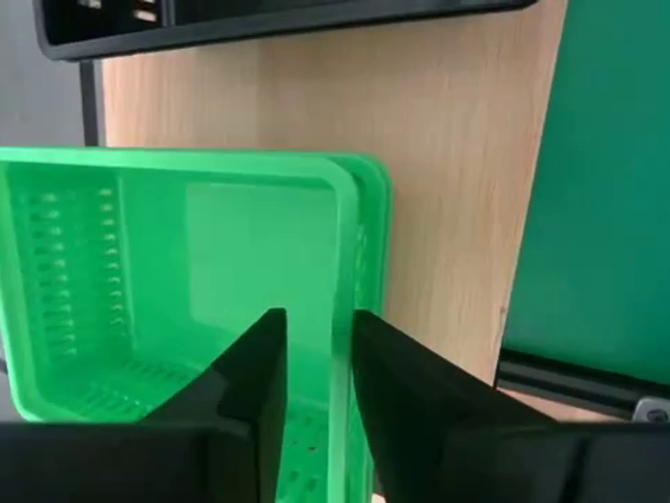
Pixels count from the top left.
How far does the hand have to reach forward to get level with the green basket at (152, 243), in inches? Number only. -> 4.2
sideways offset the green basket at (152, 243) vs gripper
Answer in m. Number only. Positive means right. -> -0.071
